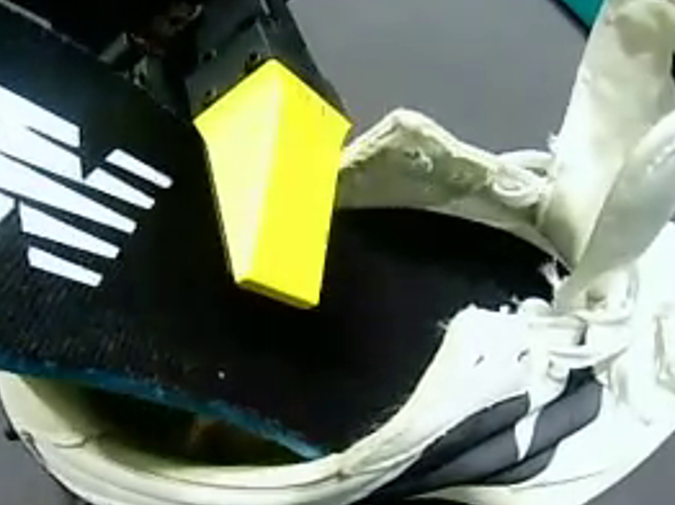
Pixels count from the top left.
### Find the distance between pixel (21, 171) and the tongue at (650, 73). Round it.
About 14 cm

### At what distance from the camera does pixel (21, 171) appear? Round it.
About 6 cm

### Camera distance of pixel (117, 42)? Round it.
About 14 cm

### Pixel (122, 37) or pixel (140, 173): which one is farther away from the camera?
Pixel (122, 37)

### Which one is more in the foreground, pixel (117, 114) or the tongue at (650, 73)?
Pixel (117, 114)

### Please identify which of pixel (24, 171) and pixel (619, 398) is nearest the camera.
Pixel (24, 171)

